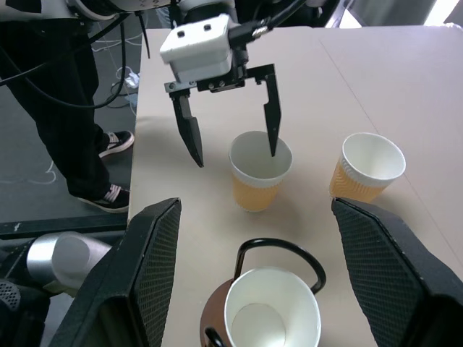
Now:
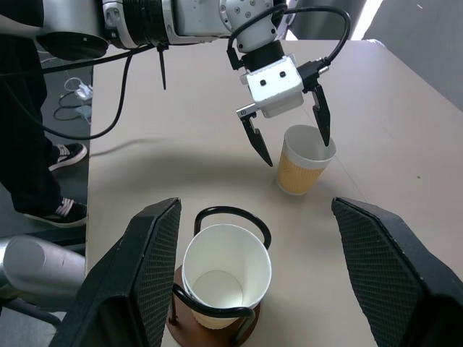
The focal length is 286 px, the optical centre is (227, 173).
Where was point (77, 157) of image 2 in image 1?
[125, 144]
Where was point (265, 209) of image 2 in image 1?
[315, 226]
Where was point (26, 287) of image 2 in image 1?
[72, 283]
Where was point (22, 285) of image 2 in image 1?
[68, 281]
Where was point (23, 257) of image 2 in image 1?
[69, 254]
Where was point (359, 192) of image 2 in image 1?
[428, 211]
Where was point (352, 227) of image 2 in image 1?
on the gripper
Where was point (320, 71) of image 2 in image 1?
moved
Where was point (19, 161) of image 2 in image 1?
[72, 150]
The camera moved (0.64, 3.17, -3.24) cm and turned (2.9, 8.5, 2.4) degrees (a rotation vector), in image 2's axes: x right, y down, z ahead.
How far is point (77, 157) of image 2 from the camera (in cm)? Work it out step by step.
Same point in image 1: (125, 144)
Lens distortion: small
Corrected for the turn = (125, 144) rotated by (-2.9, -8.5, -2.4) degrees = (74, 163)
Disparity in y = 163 - 157 = 6 px, too small to triangulate
Estimated depth ≈ 134.8 cm
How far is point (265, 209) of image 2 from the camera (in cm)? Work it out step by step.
Same point in image 1: (315, 226)
Lens distortion: small
Corrected for the turn = (315, 226) rotated by (-2.9, -8.5, -2.4) degrees = (273, 236)
Disparity in y = 236 - 209 = 27 px
Pixels from centre = 236 - 173 = 63 px
Depth = (focal length · move down - pixels from centre · move ahead) / disparity = (286 · 3.17 - 63 · (-3.24)) / 27 = (906.62 - (-204.12)) / 27 = 1110.74 / 27 = 41.1 cm
